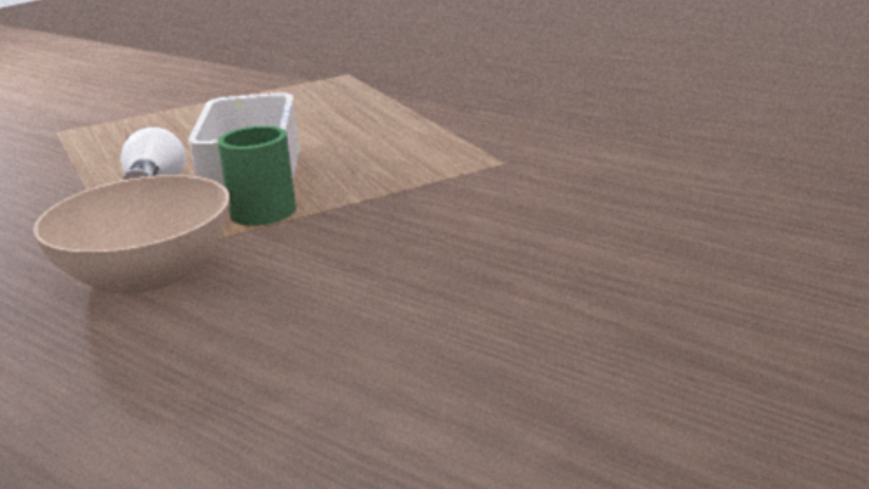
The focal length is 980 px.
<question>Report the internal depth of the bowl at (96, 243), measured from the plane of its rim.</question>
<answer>0.046 metres.</answer>
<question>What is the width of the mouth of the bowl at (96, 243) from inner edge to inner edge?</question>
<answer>0.132 metres.</answer>
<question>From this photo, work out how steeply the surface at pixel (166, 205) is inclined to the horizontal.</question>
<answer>60 degrees.</answer>
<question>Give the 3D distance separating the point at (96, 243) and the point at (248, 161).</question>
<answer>0.130 metres.</answer>
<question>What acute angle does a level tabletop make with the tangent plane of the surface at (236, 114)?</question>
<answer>90 degrees.</answer>
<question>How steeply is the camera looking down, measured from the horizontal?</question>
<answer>26 degrees.</answer>
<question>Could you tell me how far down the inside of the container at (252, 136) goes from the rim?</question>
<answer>0.066 metres.</answer>
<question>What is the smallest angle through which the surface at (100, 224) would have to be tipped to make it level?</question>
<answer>56 degrees.</answer>
